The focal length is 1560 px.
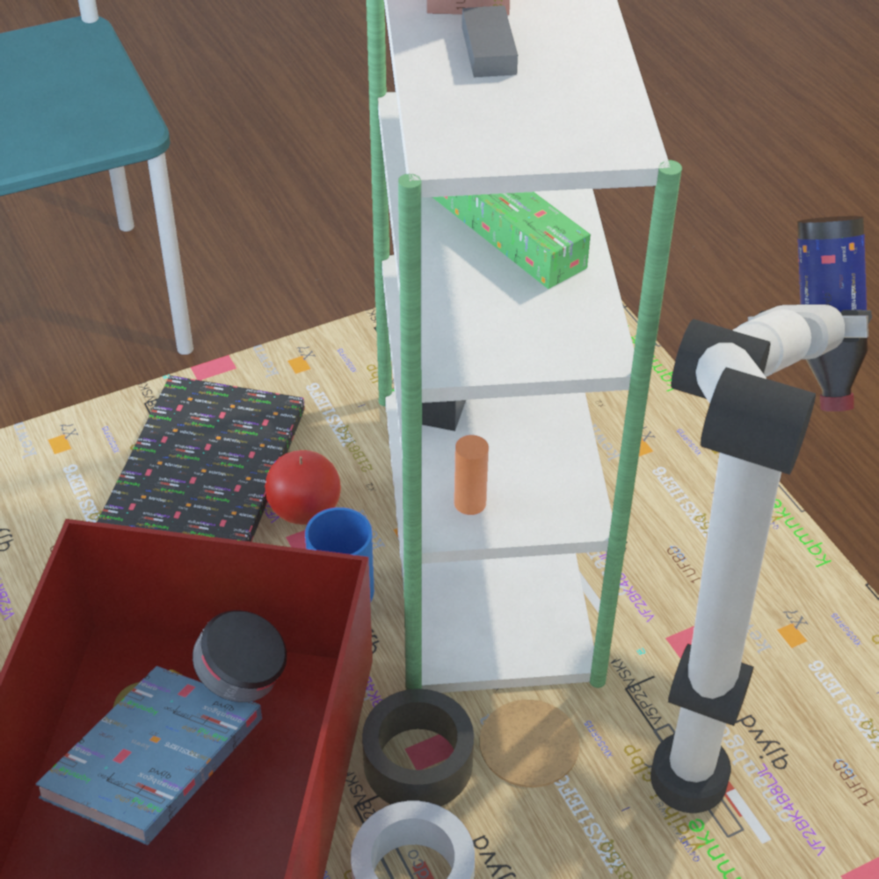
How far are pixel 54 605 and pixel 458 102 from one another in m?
0.65

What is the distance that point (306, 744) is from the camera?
1.54m

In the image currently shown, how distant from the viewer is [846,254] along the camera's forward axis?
1378 millimetres

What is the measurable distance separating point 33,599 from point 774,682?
29.21 inches

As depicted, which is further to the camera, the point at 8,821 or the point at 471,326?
the point at 8,821

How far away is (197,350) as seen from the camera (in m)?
2.80

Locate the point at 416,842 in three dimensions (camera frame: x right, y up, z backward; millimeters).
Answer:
(-22, -378, -1463)

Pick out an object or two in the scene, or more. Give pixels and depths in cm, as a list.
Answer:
- can [239,656]: 146.1 cm

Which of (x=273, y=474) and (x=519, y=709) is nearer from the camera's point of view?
(x=519, y=709)

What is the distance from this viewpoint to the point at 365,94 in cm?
335.7

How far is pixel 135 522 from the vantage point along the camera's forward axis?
5.609 feet

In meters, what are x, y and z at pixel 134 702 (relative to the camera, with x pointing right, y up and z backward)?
(-0.289, -0.250, -1.477)

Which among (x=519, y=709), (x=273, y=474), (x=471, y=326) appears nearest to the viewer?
(x=471, y=326)

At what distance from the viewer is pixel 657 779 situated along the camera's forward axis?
58.50 inches

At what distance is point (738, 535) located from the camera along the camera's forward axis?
112.8 cm

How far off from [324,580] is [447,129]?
1.730ft

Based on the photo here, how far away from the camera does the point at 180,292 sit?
2692mm

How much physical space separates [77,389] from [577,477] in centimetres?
146.9
